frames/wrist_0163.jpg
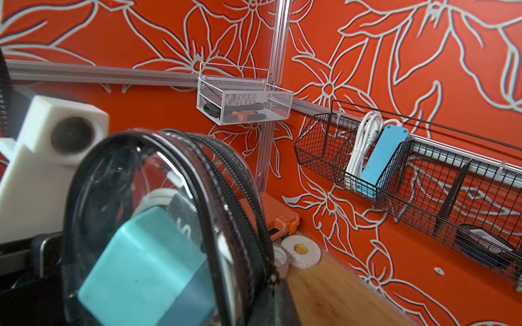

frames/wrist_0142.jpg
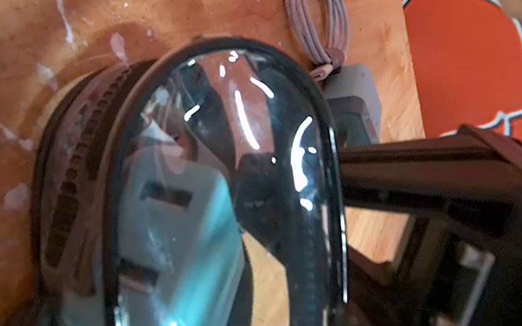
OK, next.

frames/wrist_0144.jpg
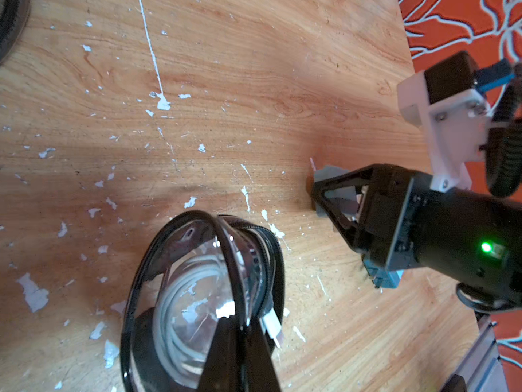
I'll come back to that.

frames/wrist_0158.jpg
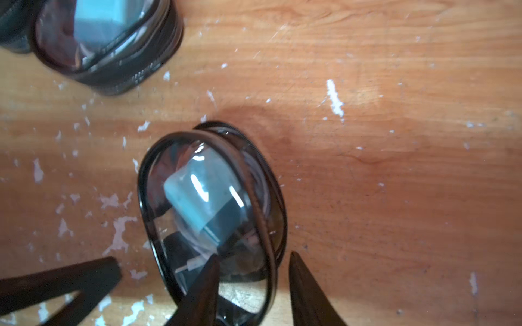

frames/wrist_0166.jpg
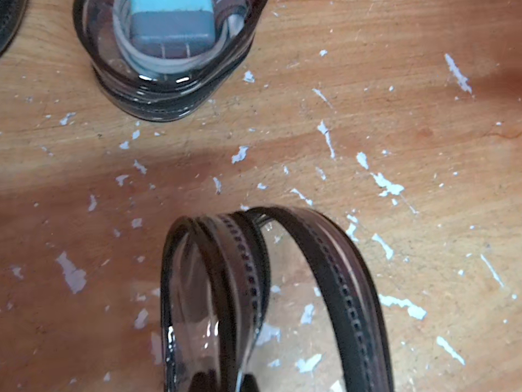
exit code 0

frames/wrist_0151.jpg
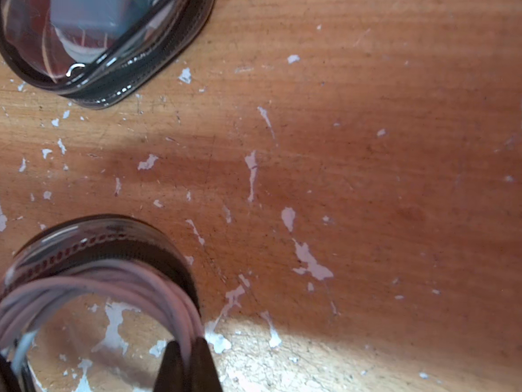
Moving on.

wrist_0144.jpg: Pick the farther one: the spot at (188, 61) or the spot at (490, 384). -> the spot at (490, 384)
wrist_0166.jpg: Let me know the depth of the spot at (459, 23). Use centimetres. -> 25.6 cm
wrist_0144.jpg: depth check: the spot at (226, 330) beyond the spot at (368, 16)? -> no
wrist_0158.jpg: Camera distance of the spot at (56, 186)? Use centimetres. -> 15.5 cm
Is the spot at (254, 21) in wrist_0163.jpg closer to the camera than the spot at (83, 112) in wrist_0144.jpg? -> no
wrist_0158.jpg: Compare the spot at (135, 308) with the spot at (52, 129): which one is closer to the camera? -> the spot at (135, 308)
